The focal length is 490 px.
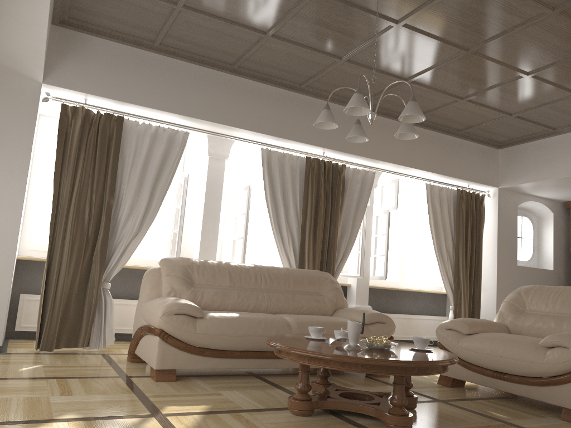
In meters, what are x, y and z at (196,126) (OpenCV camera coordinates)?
(-0.94, -0.92, 5.22)

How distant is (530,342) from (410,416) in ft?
4.55

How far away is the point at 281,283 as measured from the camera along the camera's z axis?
4579mm

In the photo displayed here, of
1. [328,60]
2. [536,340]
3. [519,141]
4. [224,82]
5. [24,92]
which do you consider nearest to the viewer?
[536,340]

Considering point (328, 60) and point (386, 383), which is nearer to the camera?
point (386, 383)

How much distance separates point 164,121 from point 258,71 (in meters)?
1.10

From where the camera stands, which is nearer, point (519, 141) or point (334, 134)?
point (334, 134)

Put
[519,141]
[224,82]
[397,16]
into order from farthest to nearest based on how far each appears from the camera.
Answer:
[519,141] → [224,82] → [397,16]

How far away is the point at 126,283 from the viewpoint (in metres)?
5.36

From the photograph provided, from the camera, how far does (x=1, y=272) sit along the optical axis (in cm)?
405

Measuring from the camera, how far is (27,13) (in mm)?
3136

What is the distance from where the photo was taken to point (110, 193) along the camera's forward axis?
4.60m

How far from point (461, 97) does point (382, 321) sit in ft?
8.84

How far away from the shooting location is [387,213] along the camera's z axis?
6.42m

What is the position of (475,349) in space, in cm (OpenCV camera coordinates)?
(147, 105, 383)

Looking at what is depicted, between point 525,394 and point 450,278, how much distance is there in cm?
321

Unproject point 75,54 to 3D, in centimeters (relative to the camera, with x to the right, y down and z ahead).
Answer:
(-190, -144, 447)

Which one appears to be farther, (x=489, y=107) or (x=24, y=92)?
(x=489, y=107)

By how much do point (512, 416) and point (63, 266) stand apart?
146 inches

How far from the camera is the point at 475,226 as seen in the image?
685cm

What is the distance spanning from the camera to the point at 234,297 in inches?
167

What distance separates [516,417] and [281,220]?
9.98 ft

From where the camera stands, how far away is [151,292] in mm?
4067
